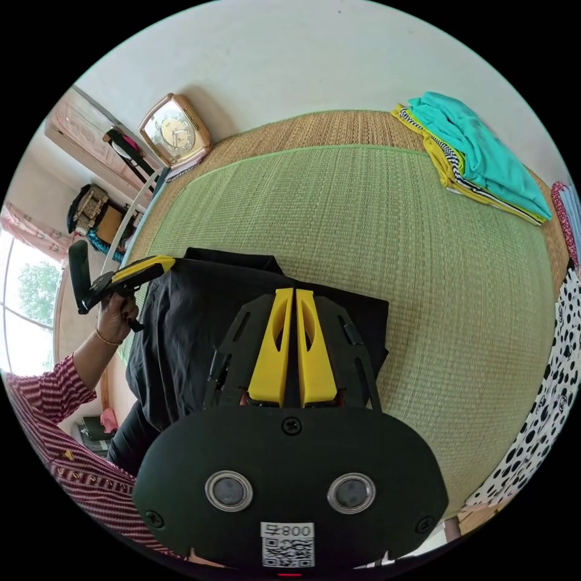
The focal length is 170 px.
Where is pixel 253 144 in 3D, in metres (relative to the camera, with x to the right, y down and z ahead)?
(-0.107, -0.452, 0.380)

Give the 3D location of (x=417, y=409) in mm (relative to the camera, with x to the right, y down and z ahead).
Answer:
(145, 128, 132)

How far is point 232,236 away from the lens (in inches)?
11.71

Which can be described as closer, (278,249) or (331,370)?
(331,370)

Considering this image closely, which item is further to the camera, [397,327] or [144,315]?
[144,315]

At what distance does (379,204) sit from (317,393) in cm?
26.3

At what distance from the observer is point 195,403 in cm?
21.7

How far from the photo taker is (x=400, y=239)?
0.190 meters

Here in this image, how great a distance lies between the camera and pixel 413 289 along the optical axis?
0.558 feet

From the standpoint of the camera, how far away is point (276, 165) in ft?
1.018

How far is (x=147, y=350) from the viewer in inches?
11.07

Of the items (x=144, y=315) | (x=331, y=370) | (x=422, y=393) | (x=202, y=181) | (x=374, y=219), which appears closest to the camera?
(x=331, y=370)

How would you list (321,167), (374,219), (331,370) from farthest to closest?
(321,167), (374,219), (331,370)

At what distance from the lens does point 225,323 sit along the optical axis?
23.7 centimetres

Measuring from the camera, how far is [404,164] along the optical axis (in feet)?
0.685

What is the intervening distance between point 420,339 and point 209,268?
318mm

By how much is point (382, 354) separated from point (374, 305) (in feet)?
0.180

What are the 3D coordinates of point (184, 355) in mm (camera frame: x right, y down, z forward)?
(-178, 101, 247)

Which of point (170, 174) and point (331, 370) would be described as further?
point (170, 174)

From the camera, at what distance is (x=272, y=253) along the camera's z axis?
9.98 inches

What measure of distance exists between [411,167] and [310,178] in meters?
0.194

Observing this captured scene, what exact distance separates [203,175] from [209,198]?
0.176 metres

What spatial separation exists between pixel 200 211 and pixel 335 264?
0.373m
